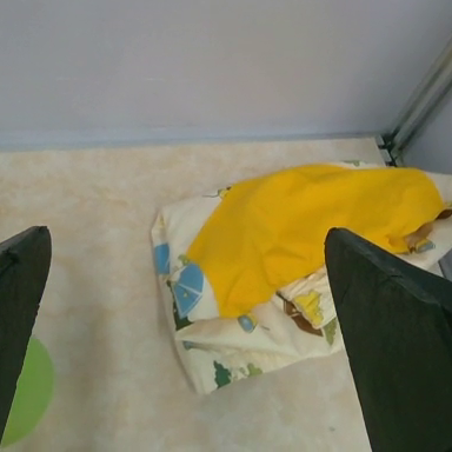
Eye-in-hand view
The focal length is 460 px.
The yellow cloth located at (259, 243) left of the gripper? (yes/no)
No.
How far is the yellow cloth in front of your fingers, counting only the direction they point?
Around 164 millimetres to go.
